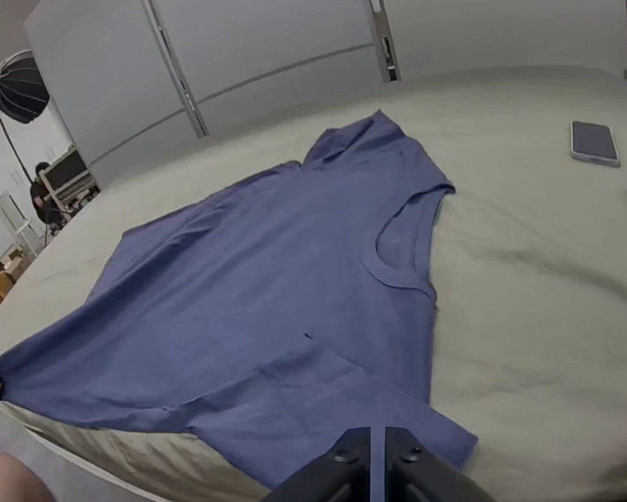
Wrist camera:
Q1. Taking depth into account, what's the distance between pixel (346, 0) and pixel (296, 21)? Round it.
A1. ~0.24 m

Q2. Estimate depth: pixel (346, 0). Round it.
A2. ~1.23 m

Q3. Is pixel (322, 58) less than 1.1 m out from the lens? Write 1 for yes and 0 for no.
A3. 0

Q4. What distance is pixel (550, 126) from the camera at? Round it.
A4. ~0.47 m

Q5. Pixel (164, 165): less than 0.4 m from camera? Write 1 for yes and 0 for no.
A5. 0

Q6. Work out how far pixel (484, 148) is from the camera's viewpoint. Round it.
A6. ~0.46 m

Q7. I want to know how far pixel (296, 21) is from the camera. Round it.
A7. ~1.33 m

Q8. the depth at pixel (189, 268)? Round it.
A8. ~0.47 m

